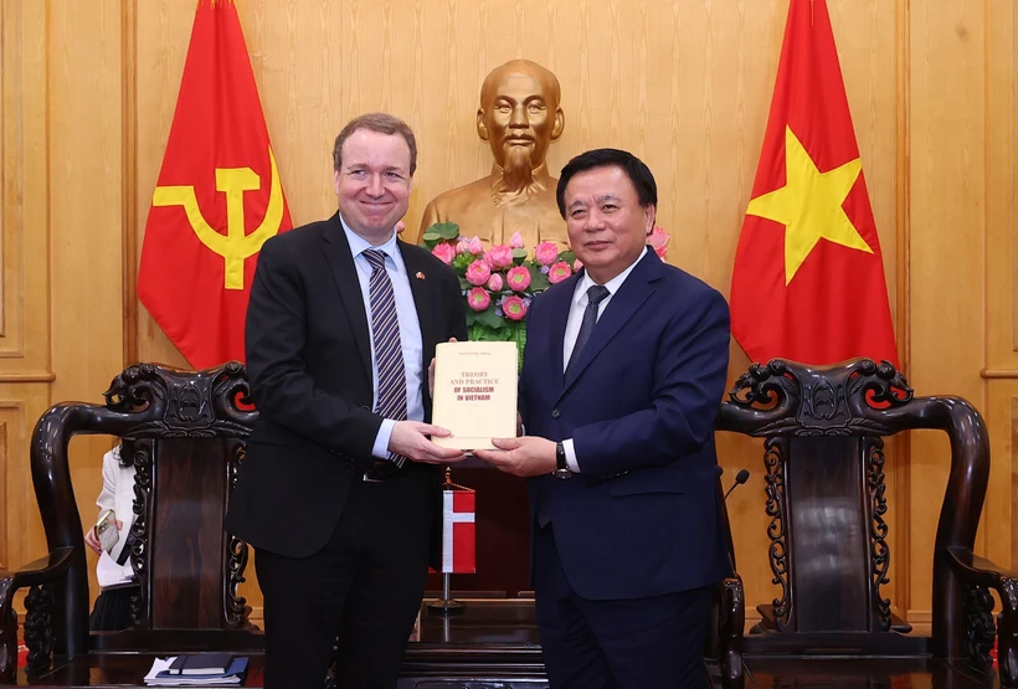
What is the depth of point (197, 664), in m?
2.21
